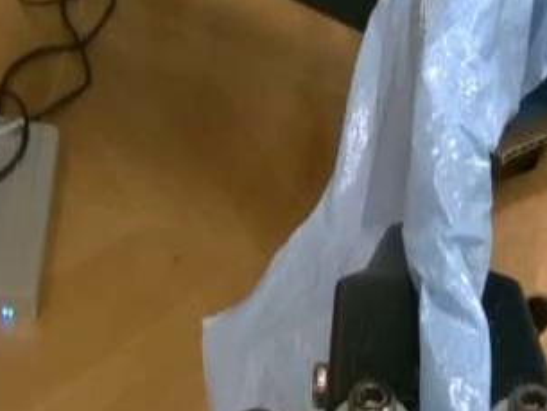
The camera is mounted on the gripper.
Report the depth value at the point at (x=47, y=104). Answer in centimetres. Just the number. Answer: 113.4
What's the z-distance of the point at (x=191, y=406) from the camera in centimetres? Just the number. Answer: 95.1
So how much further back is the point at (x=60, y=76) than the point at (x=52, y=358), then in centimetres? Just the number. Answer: 23.8
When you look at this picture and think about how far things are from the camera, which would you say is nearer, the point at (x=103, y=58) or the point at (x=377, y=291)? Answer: point at (x=377, y=291)
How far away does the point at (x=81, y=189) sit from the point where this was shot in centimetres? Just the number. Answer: 107.6
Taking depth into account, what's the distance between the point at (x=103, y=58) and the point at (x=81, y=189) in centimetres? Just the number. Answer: 24.4
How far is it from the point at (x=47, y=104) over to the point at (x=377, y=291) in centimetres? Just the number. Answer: 111.2
